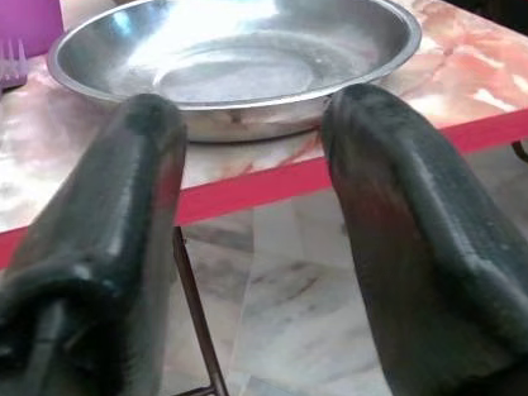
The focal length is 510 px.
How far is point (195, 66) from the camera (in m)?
0.294
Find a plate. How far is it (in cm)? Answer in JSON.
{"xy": [237, 51], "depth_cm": 30.8}
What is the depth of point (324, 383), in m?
1.005
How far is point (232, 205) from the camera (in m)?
0.222
